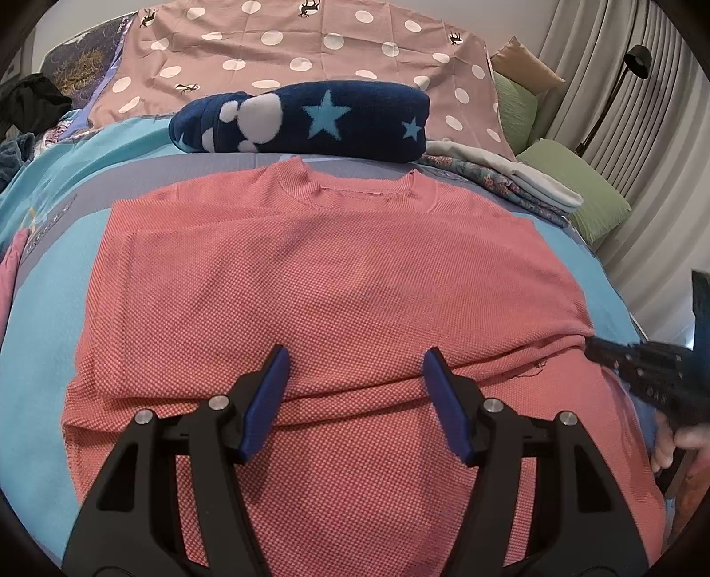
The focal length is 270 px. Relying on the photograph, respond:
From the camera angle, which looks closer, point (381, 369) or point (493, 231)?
point (381, 369)

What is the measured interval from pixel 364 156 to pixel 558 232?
0.30 m

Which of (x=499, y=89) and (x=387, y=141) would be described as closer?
(x=387, y=141)

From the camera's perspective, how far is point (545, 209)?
1.104 feet

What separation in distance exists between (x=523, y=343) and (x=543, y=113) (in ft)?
5.09

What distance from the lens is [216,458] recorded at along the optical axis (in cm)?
5.1

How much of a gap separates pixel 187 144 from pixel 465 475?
0.43 metres

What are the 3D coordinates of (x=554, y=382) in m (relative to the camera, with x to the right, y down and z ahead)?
(0.126, 0.064, 0.131)

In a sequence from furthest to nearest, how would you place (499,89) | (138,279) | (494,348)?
(499,89), (494,348), (138,279)

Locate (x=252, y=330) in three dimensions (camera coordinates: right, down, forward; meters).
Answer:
(-0.046, 0.022, 0.113)

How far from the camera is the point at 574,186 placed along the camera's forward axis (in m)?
0.76

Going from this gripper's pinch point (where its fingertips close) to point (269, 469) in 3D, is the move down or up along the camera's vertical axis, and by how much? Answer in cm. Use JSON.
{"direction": "down", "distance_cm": 3.5}

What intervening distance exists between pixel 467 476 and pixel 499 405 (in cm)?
4.9

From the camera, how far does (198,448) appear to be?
0.05 meters

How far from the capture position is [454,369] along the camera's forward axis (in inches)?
5.03

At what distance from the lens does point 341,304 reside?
0.446 feet

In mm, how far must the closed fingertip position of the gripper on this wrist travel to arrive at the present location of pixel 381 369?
18

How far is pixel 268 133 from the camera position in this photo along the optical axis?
272 mm

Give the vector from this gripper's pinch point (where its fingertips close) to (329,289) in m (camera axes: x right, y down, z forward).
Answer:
(-0.014, -0.031, 0.010)

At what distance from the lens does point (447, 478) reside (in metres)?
0.09

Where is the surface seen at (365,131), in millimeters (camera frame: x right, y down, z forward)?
(11, -165, 267)

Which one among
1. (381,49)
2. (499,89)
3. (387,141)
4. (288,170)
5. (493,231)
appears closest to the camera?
(288,170)

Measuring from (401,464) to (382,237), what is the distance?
136 mm

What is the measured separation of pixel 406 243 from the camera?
18.2 centimetres

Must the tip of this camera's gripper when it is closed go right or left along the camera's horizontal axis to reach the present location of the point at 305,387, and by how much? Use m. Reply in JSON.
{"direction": "left", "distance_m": 0.020}

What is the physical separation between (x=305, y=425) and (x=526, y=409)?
0.12 meters

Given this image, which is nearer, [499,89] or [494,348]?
[494,348]
